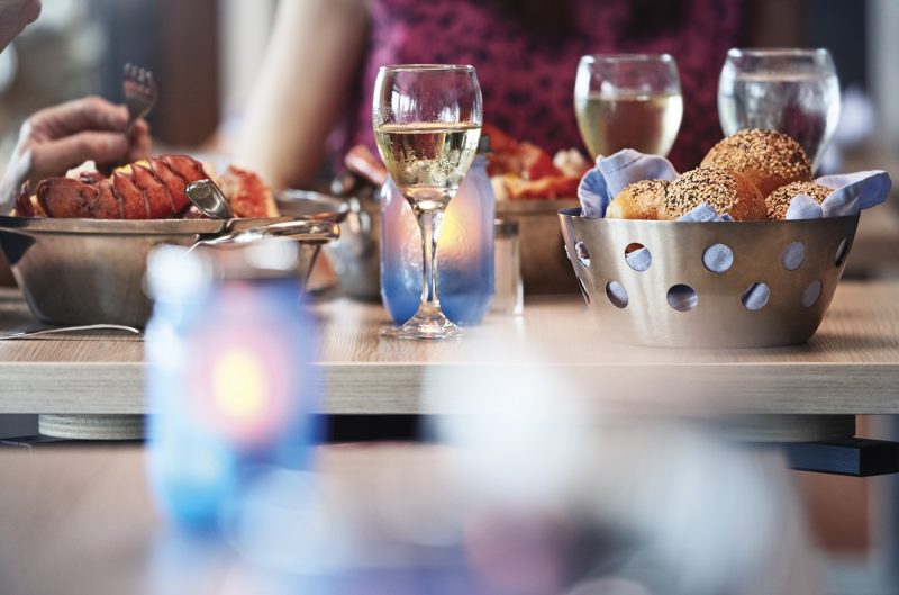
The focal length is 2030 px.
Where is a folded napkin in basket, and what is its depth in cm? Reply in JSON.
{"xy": [722, 257], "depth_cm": 137.1}
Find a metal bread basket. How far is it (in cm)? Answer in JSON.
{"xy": [709, 278], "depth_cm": 137.4}
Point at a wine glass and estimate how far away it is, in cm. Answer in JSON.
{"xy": [428, 161], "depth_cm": 141.7}
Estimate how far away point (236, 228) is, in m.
1.47
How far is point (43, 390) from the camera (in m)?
1.39
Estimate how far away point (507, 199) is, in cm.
169.1
